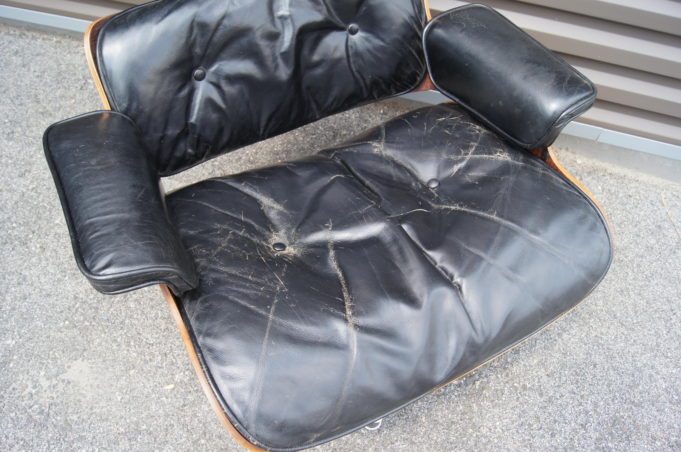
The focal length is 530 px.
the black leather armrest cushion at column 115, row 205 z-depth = 76.5 centimeters
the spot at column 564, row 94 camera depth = 95.7 centimeters
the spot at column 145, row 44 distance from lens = 89.1 centimeters
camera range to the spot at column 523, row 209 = 97.3 centimeters
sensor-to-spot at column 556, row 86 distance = 96.5 centimeters
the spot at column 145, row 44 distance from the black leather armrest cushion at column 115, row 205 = 30.5 centimeters
